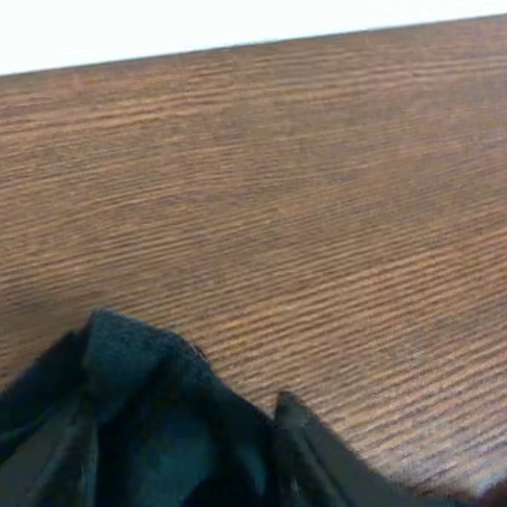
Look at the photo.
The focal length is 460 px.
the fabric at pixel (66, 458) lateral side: Left.
